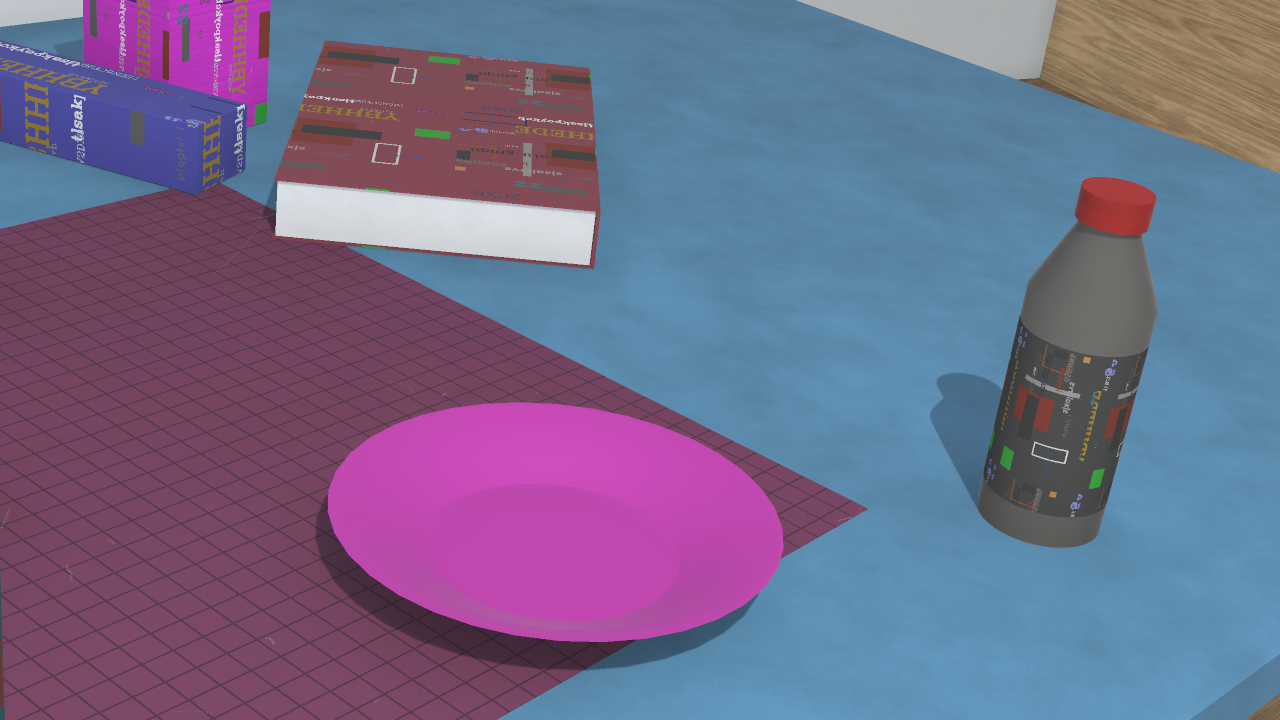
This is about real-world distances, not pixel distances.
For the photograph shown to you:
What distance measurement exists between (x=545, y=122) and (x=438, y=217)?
0.466 ft

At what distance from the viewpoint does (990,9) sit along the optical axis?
13.146 feet

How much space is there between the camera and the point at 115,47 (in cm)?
107.5

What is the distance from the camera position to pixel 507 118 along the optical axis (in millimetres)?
1095

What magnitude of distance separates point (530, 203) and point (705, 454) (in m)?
0.25

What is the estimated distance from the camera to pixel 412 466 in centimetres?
75.6

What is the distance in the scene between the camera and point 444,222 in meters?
0.98

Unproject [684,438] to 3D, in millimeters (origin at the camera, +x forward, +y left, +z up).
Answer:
(789, -19, -33)

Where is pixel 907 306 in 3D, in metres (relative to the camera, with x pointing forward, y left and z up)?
(1.003, -0.144, 0.029)

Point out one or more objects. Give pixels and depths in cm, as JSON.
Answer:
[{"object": "plate", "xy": [555, 522], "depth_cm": 74.9}, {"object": "book", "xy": [443, 157], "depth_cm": 102.3}]

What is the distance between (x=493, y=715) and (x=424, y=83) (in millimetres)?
580

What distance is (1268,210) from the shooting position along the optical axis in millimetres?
1220

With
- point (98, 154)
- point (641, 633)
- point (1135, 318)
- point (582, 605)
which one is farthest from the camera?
point (98, 154)

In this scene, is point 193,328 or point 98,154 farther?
point 98,154

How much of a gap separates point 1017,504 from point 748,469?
0.12 metres

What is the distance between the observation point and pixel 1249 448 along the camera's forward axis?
898 millimetres

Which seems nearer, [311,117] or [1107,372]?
[1107,372]

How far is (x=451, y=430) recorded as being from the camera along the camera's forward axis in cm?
77.9
